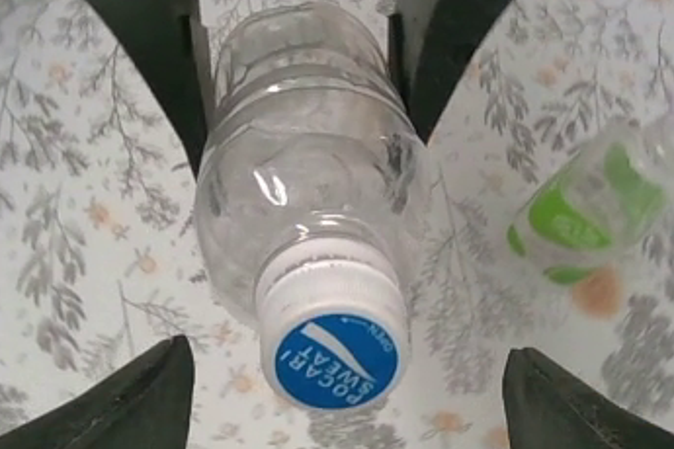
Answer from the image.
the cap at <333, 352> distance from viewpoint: 14.9 centimetres
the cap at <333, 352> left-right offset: 0.3 centimetres to the left
